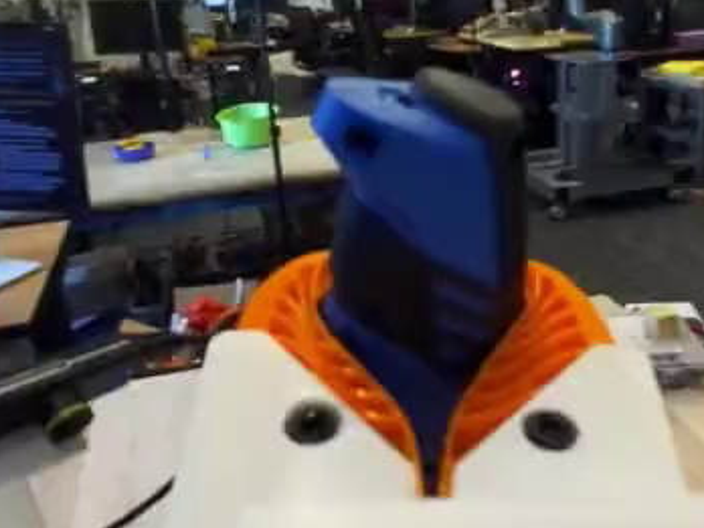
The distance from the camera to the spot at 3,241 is 178.1 centimetres.
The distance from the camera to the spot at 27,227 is 187.0 centimetres.
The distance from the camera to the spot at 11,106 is 141.1 centimetres.
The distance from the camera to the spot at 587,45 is 447.9 centimetres.
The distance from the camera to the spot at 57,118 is 140.8 centimetres.
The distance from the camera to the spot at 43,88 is 139.0 centimetres.
